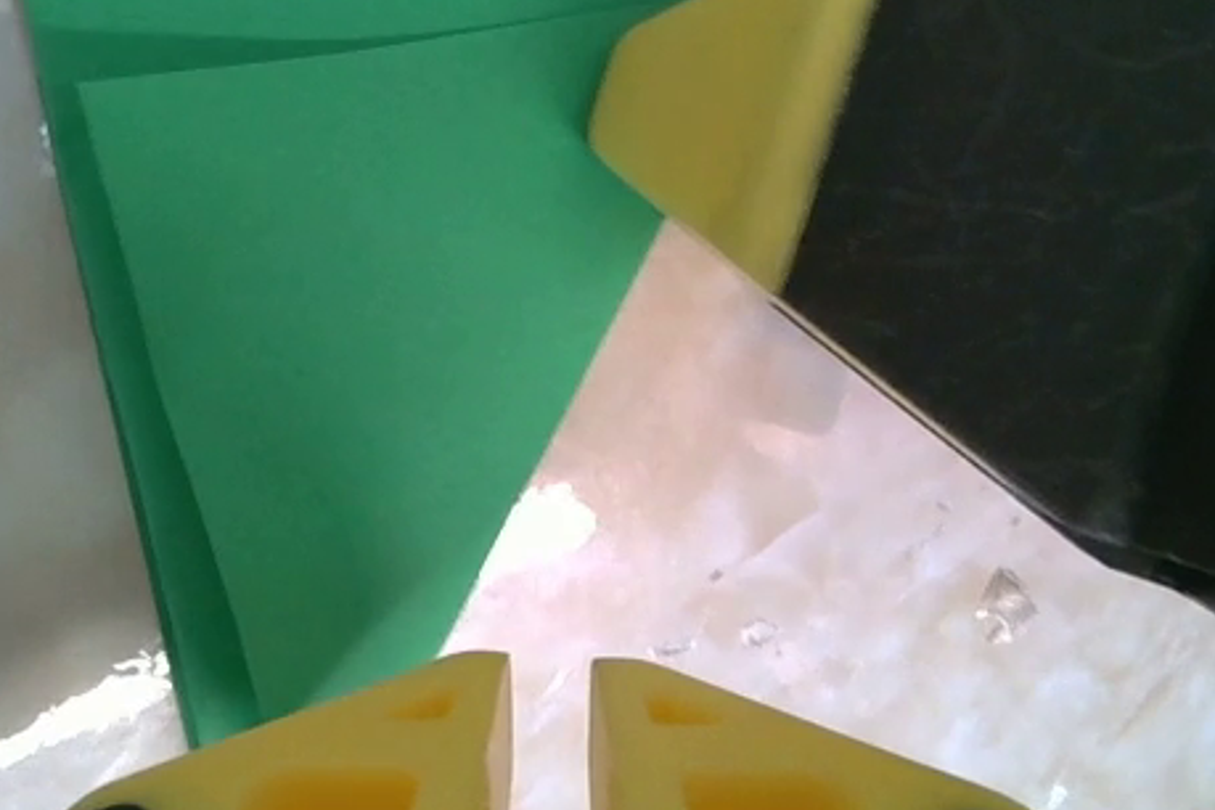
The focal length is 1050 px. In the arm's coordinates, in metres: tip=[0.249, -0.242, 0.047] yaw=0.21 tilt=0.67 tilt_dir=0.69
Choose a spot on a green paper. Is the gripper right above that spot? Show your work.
Green paper: at (379, 334)
Where the gripper would land: (387, 579)
Offset right in the image: about 0.000 m
Offset up in the image: about 0.029 m
Image right, in the arm's axes = (cos(yaw), sin(yaw)) = (cos(0.21), sin(0.21)) = (0.978, 0.208)
Image up, in the arm's axes = (-sin(yaw), cos(yaw)) = (-0.208, 0.978)
Move = offset right * image right + offset up * image up = 0.000 * (0.978, 0.208) + 0.029 * (-0.208, 0.978) = (-0.006, 0.028) m
New position = tip + move = (0.249, -0.242) + (-0.006, 0.028) = (0.243, -0.214) m
Distance to move = sqrt((-0.006)^2 + 0.028^2) = 0.029 m
Lined up (within 0.02 m)? 0.029 >= 0.02, so no
